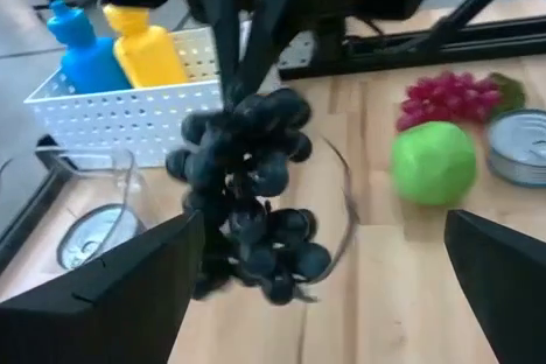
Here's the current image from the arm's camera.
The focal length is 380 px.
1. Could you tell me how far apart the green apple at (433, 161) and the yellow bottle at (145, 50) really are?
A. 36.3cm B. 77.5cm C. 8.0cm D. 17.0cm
A.
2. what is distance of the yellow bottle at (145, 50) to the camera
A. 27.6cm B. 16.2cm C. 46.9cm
C.
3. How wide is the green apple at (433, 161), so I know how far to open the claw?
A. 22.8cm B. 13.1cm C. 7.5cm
C.
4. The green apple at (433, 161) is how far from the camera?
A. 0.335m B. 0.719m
A.
